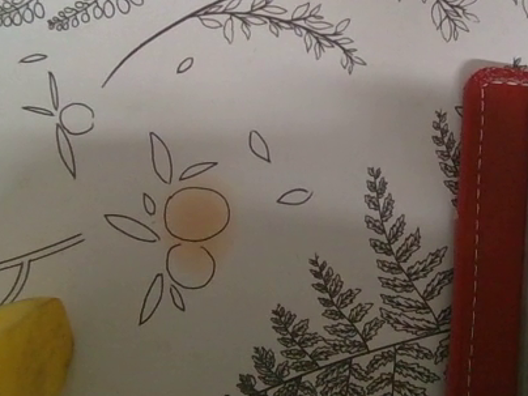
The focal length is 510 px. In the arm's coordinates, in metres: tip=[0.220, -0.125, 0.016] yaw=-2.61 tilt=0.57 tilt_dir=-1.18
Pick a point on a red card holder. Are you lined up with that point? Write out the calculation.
Red card holder: pixel (482, 382)
Spot straight below the gripper: (318, 309)
Gap right in the picture ≈ 0.031 m
Gap up in the picture ≈ -0.014 m
Picture right, in the arm's axes = (cos(yaw), sin(yaw)) = (cos(-2.61), sin(-2.61)) = (-0.862, -0.507)
Picture up, in the arm's axes = (-sin(yaw), cos(yaw)) = (0.507, -0.862)
Move = gap right × picture right + gap up × picture up = 0.031 × (-0.862, -0.507) + (-0.014) × (0.507, -0.862) = (-0.034, -0.004) m
New position = tip + move = (0.220, -0.125) + (-0.034, -0.004) = (0.186, -0.129) m
Distance to move = √((-0.034)² + (-0.004)²) = 0.034 m
Lined up (within 0.02 m)? 0.034 ≥ 0.02, so no
